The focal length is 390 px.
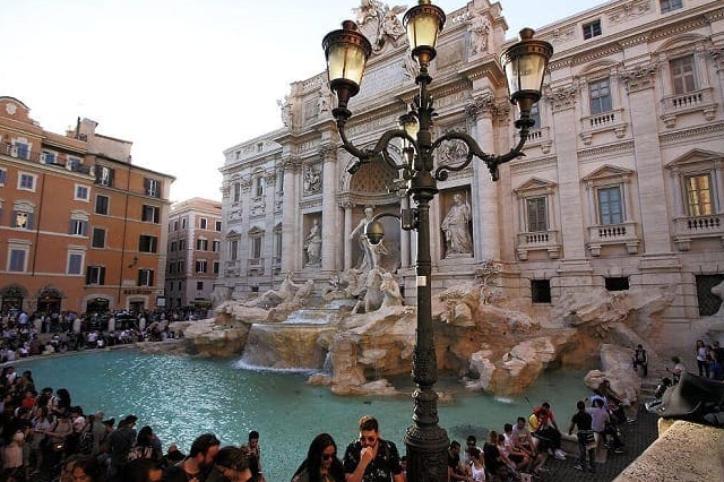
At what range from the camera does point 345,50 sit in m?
3.86

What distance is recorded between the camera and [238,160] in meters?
28.1

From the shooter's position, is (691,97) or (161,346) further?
(161,346)

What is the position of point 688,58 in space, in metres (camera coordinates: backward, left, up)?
(-12.98, -10.99, 6.16)

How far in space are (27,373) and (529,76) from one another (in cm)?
1071

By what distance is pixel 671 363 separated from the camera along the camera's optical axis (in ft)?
36.2

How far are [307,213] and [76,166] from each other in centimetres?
1512

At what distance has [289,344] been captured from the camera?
1289 cm

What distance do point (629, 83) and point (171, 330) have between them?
22671 millimetres

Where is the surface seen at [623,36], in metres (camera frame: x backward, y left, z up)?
(-13.88, -9.43, 7.36)

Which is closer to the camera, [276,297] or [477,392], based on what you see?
[477,392]

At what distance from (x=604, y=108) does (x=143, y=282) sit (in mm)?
28183

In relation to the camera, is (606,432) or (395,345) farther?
(395,345)

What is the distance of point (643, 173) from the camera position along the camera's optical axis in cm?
1316

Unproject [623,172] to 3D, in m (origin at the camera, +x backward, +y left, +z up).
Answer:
(-13.52, -9.12, 2.39)

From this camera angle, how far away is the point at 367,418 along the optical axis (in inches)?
126

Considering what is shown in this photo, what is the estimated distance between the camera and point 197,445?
3.12 metres

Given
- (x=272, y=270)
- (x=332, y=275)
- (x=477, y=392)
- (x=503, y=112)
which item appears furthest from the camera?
(x=272, y=270)

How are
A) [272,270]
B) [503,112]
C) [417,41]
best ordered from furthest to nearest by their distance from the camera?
[272,270] → [503,112] → [417,41]

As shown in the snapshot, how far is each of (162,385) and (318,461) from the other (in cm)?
983

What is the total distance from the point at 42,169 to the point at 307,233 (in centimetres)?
1548

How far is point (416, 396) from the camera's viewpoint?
3639 mm

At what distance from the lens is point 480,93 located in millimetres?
15743
